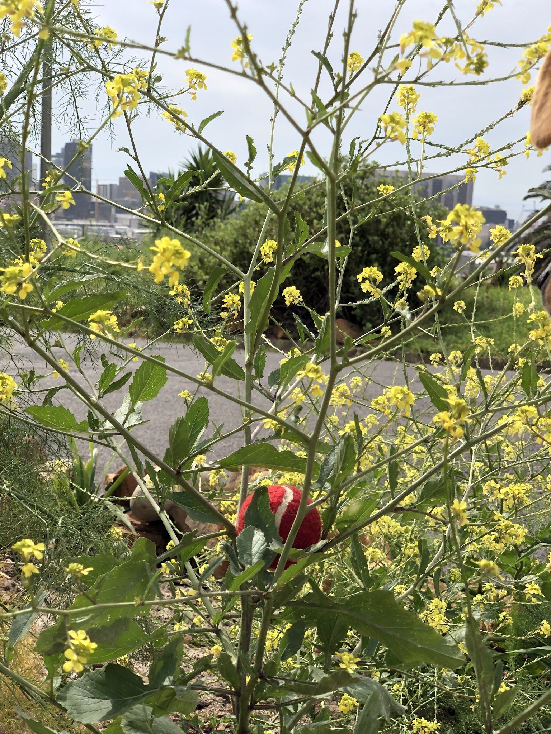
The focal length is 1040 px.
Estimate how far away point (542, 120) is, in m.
0.610
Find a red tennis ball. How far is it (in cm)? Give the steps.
Position in the image: (287, 516)
Opposite edges: (253, 493), (319, 539)
Size in the image = sqrt((319 - 253)^2 + (539 - 493)^2) = 80 px
Actual size: about 6.6 cm
Depth = focal length * actual size / size in the image = 1040 * 6.6 / 80 = 85.8 cm
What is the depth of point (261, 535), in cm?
76.9
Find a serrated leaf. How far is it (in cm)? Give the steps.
Position in the image: (102, 694)
Opposite edges: (58, 702), (144, 683)
Size in the image = sqrt((144 - 58)^2 + (702 - 683)^2) = 88 px
Actual size: about 6.4 cm
Depth = focal length * actual size / size in the image = 1040 * 6.4 / 88 = 75.6 cm
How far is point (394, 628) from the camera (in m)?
0.743
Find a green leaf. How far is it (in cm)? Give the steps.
Position in the image: (390, 626)
Opposite edges: (309, 594), (464, 660)
Size in the image = sqrt((464 - 309)^2 + (660 - 594)^2) = 168 px
Actual size: about 12.0 cm
Depth = focal length * actual size / size in the image = 1040 * 12.0 / 168 = 74.3 cm
